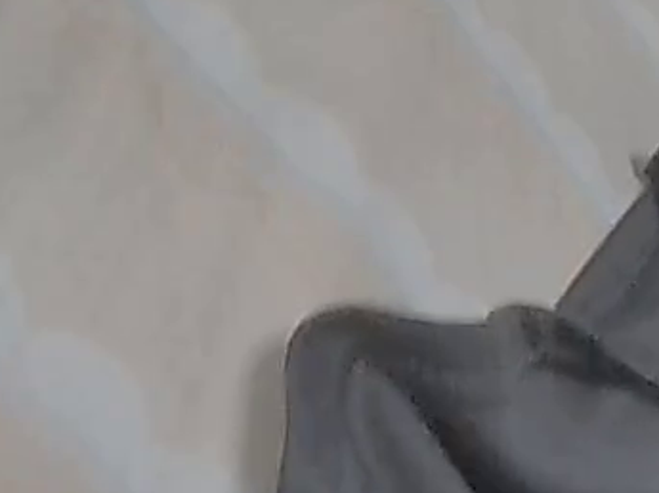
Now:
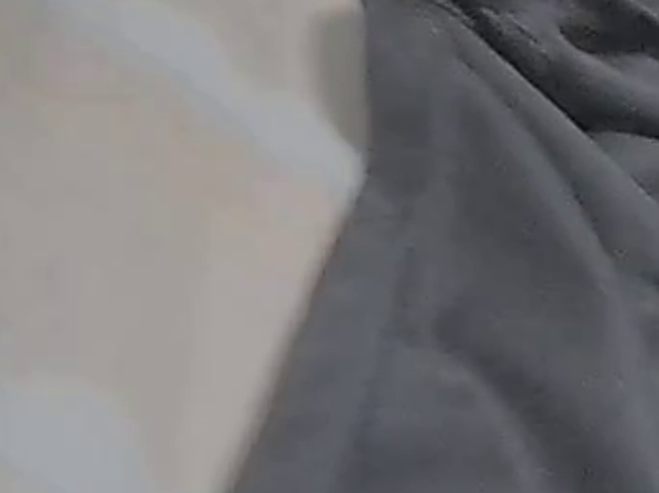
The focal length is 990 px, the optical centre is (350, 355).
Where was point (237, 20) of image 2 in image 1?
[164, 362]
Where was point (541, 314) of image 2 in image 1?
out of view
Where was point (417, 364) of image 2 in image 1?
out of view
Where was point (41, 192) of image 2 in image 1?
out of view
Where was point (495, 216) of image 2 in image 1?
out of view
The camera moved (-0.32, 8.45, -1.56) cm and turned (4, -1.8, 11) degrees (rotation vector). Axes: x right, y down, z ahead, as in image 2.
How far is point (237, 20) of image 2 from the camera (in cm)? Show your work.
Match in image 1: (164, 362)
Lens distortion: too large to triangulate
Depth by eye ≈ 18.7 cm
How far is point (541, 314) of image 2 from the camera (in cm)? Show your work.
Match in image 1: out of view, so can't triangulate
Depth by eye ≈ 17.0 cm
